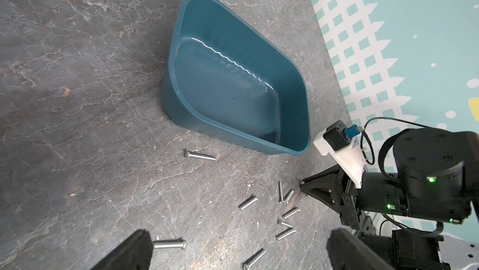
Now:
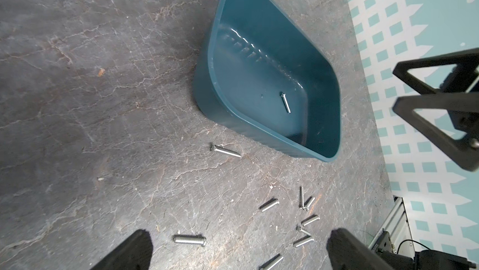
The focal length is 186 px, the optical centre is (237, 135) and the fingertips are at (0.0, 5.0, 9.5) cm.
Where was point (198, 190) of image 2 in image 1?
[175, 195]
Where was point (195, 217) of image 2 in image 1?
[173, 221]
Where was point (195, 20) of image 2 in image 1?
[160, 34]
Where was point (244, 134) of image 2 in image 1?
[217, 137]
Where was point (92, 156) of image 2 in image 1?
[62, 173]
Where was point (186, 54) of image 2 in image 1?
[153, 67]
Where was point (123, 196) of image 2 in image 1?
[97, 208]
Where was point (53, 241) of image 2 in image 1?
[26, 261]
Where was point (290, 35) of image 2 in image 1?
[253, 41]
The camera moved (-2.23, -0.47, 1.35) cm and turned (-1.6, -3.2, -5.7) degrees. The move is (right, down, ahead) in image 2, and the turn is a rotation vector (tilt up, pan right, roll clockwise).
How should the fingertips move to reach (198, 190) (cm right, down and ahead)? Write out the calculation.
Same point in image 1: (175, 195)
Lens distortion: small
Without the rotation = (175, 195) rotated by (1.6, 3.2, 5.7) degrees = (182, 183)
Parallax in x = 182 - 198 = -16 px
Pixels from centre = 182 - 237 = -55 px
Depth = (focal length · move right - pixels from centre · move ahead) / parallax = (186 · (-2.23) - (-55) · 1.35) / (-16) = (-414.78 - (-74.25)) / (-16) = -340.53 / (-16) = 21.3 cm
Right of the camera ≈ -4.4 cm
Down from the camera ≈ 5.9 cm
From the fingertips = (right, down, depth) - fingertips = (-4.4, 5.9, 21.3) - (0.0, 5.0, 9.5) = (-4.4, 0.9, 11.8) cm
Would the fingertips close on that exact spot? no
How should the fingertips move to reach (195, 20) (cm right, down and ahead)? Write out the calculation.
Same point in image 1: (160, 34)
Lens distortion: small
Without the rotation = (160, 34) rotated by (1.6, 3.2, 5.7) degrees = (181, 23)
Parallax in x = 181 - 195 = -14 px
Pixels from centre = 181 - 237 = -56 px
Depth = (focal length · move right - pixels from centre · move ahead) / parallax = (186 · (-2.23) - (-56) · 1.35) / (-14) = (-414.78 - (-75.6)) / (-14) = -339.18 / (-14) = 24.2 cm
Right of the camera ≈ -5.5 cm
Down from the camera ≈ -14.0 cm
From the fingertips = (right, down, depth) - fingertips = (-5.5, -14.0, 24.2) - (0.0, 5.0, 9.5) = (-5.5, -19.0, 14.7) cm
Would the fingertips close on that exact spot? no
